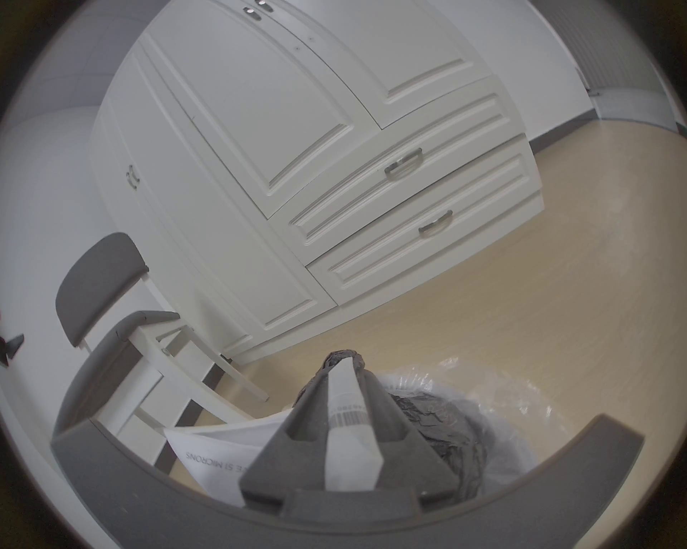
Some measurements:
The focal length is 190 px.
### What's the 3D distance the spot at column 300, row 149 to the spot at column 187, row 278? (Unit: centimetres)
70.3 cm

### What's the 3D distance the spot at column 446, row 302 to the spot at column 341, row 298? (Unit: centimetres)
33.3 cm

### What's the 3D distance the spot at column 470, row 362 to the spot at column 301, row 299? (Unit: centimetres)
53.1 cm

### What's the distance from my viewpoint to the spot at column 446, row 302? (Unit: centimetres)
45.7 cm

